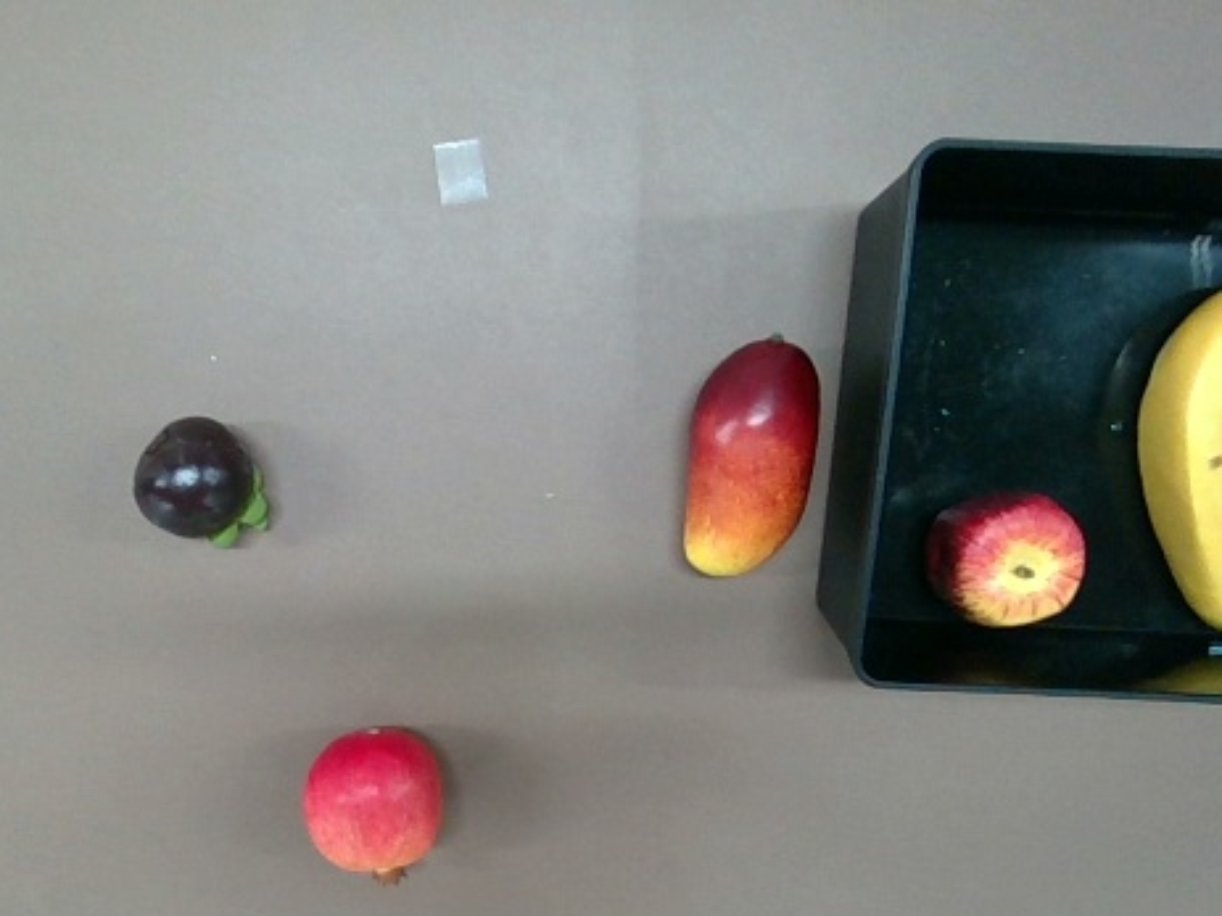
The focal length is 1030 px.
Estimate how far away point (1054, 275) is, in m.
0.53
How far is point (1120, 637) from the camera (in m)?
0.56
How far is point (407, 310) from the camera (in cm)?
53.8
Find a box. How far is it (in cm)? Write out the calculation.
Pixel: (1115, 159)
Edges: (1067, 695), (1085, 149)
Size in pixels = √((1085 − 1067)² + (695 − 149)²) = 546 px
True size ≈ 24.2 cm
Depth = focal length × true size / size in pixels = 1030 × 24.2 / 546 = 45.7 cm
